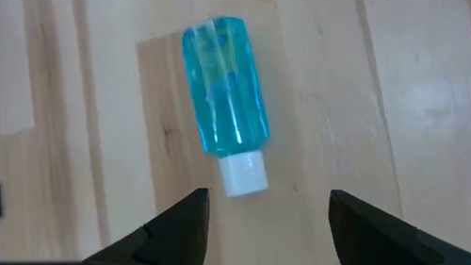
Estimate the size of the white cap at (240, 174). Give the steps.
Actual span ≈ 2.2 cm
Edge pixels: (222, 178), (265, 169)
Span in pixels = √((265 − 222)² + (178 − 169)²) = 44 px
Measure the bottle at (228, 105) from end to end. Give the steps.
Actual span ≈ 9.0 cm
Edge pixels: (210, 20), (248, 194)
Span in pixels = √((248 − 210)² + (194 − 20)²) = 178 px
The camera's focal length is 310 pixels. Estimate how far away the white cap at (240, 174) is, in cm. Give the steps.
Depth = focal length × actual span ÷ span in pixels = 310 × 2.2 ÷ 44 = 15.5 cm
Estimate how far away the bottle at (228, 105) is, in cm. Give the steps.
Depth = focal length × actual span ÷ span in pixels = 310 × 9.0 ÷ 178 = 15.7 cm
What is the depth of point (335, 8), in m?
0.158
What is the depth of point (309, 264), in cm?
15.9
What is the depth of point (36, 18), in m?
0.212
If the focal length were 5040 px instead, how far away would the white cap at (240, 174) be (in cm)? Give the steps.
Depth = focal length × actual span ÷ span in pixels = 5040 × 2.2 ÷ 44 = 252.0 cm
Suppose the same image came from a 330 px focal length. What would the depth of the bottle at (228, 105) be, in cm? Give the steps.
Depth = focal length × actual span ÷ span in pixels = 330 × 9.0 ÷ 178 = 16.7 cm
